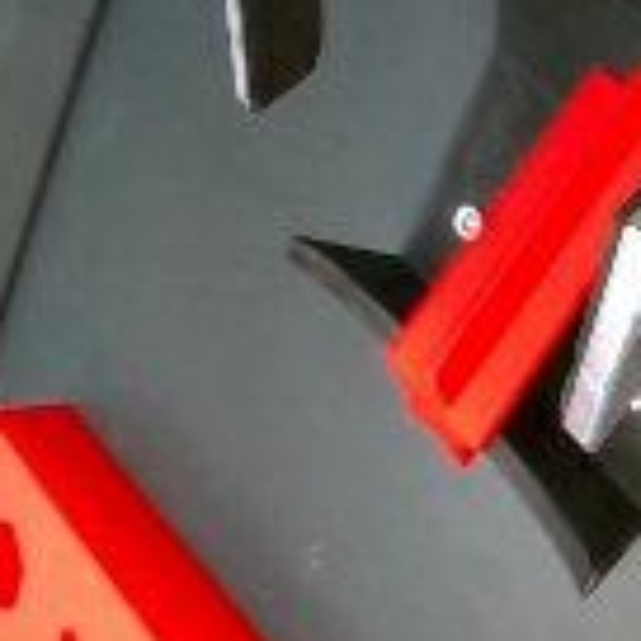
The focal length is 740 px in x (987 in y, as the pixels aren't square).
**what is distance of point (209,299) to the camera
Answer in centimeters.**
I'd say 36 centimeters.

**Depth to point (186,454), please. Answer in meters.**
Approximately 0.37 meters.

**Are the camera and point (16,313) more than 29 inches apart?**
No.

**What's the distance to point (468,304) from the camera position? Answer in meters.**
The camera is 0.21 meters from point (468,304).

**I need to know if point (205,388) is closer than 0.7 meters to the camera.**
Yes.

